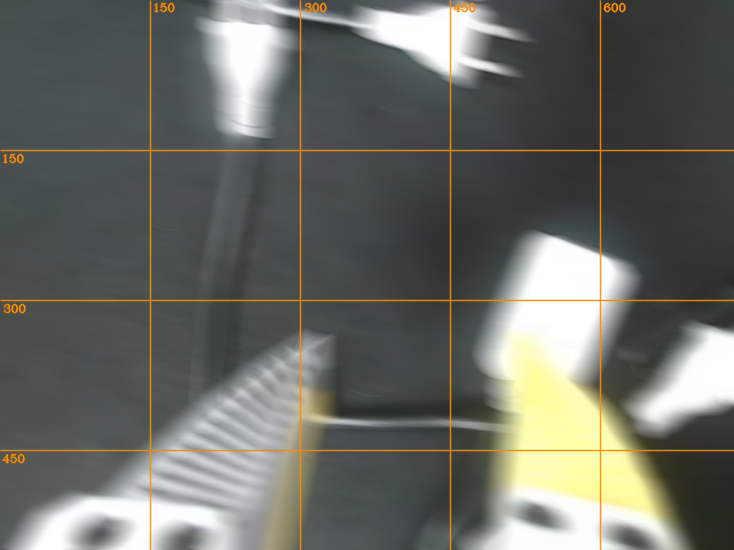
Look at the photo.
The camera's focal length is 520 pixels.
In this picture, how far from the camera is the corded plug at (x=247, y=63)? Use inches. 7.5 in, roughly.
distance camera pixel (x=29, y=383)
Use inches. 7.7 in, roughly.
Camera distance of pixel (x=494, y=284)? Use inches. 7.4 in.
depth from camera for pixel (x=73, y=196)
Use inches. The camera is 7.9 in from pixel (x=73, y=196).
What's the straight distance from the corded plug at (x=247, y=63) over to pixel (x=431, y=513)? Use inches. It's about 6.9 in.
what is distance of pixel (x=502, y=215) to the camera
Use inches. Close to 7.5 in.
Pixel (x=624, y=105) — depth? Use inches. 7.4 in or so.
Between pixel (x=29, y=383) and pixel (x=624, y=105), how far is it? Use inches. Approximately 9.5 in.
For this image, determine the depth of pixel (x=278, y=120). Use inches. Depth: 7.7 in.
